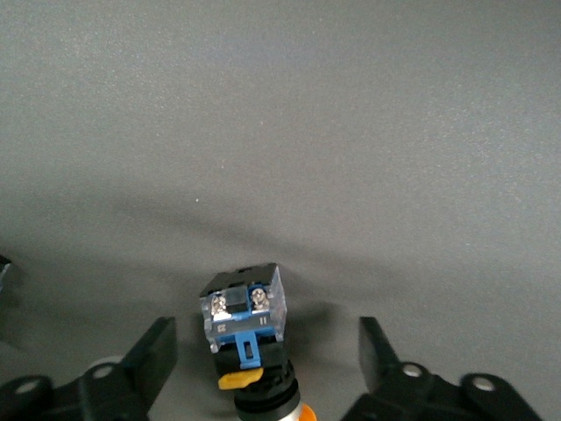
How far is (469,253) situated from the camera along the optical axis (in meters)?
0.164

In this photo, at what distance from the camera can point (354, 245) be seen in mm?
164

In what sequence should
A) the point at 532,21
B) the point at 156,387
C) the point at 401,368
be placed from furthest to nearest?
1. the point at 532,21
2. the point at 156,387
3. the point at 401,368

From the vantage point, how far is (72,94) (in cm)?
15.7

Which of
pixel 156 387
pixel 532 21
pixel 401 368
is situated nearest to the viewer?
pixel 401 368

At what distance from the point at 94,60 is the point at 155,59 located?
29 mm

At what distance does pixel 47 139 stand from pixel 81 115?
0.020 meters

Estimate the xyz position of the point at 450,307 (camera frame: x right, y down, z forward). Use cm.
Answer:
(8.3, 4.7, 16.7)

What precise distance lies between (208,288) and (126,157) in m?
0.074

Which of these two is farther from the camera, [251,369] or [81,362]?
[81,362]

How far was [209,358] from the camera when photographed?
0.170m

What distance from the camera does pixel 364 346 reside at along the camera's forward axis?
0.453 feet

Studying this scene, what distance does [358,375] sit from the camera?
17.1cm

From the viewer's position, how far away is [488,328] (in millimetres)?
168

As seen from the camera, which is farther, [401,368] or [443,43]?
[443,43]

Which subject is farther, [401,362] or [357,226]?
[357,226]

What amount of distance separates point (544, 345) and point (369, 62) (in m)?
0.164

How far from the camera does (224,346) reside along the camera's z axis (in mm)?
138

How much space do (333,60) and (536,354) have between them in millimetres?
176

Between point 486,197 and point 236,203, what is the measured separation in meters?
0.120

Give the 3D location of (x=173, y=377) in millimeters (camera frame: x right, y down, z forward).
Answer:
(-56, 84, 171)

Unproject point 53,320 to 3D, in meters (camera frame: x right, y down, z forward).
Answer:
(-0.115, 0.055, 0.169)

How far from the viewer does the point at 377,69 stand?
0.511ft
